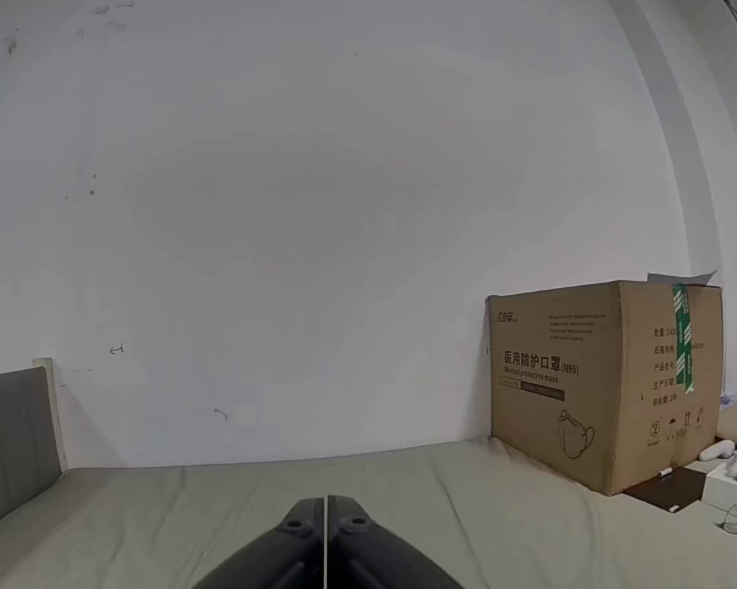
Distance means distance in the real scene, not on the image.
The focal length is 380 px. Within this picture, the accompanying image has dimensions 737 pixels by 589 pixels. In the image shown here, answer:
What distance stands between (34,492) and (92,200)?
94.0cm

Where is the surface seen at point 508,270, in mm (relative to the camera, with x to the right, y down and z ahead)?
(510, -95, 1354)

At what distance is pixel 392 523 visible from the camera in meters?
0.681

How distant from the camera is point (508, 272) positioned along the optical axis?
1355 millimetres

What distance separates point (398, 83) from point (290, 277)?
84.7 centimetres

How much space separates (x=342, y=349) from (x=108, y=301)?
76.5 centimetres

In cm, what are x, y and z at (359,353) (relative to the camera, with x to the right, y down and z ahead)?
(-2.6, 18.5, 119.6)

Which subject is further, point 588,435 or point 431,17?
point 431,17

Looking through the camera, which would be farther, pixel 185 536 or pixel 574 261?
pixel 574 261

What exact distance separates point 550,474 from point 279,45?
1.649m

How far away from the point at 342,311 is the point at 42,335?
101.5cm

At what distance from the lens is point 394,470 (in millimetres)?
991

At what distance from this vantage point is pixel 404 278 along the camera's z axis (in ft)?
4.112

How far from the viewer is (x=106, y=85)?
1.067 metres

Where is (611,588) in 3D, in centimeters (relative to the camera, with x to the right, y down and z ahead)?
(38.8, 41.9, 38.7)

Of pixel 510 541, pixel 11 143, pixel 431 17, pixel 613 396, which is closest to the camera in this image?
pixel 510 541

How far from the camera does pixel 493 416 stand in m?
1.262

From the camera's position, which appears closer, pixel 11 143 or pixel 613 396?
pixel 613 396

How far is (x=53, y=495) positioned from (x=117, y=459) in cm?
28.5

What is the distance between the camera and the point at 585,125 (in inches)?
61.04

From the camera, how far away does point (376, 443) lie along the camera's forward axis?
1181 mm

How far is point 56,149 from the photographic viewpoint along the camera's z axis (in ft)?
3.296

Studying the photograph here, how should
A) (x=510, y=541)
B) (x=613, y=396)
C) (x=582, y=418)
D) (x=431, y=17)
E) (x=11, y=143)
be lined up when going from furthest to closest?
(x=431, y=17) → (x=11, y=143) → (x=582, y=418) → (x=613, y=396) → (x=510, y=541)
